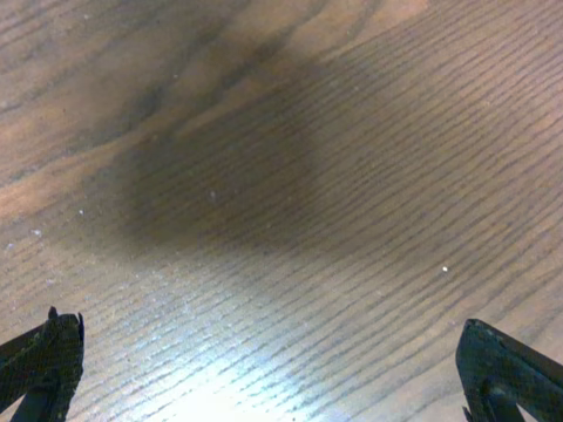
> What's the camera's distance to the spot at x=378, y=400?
The spot at x=378, y=400 appears at a camera distance of 17.3 cm.
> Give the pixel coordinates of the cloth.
I can't see the cloth here.
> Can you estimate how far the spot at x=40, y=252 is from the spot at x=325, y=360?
The segment joining the spot at x=325, y=360 and the spot at x=40, y=252 has a length of 13.7 cm.
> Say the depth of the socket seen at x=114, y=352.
I don't see the socket anywhere in the frame.
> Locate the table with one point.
x=249, y=176
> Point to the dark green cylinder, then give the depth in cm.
I can't tell, because I don't see any dark green cylinder.
